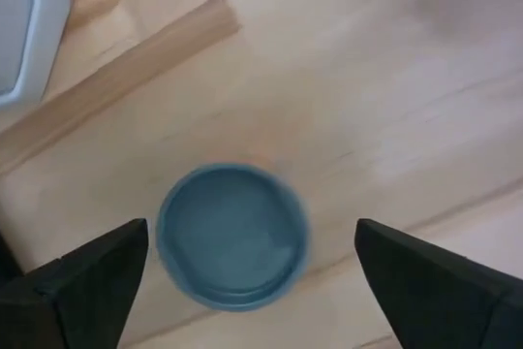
alignment move for the lone can seen at (233, 236)?
(A) 1 centimeter to the left, 3 centimeters down
(B) 1 centimeter to the left, 3 centimeters up
(A)
After a 2 centimeters push forward along its pointing axis, is the end effector still shy of the lone can seen at (233, 236)?
(A) No
(B) Yes
(B)
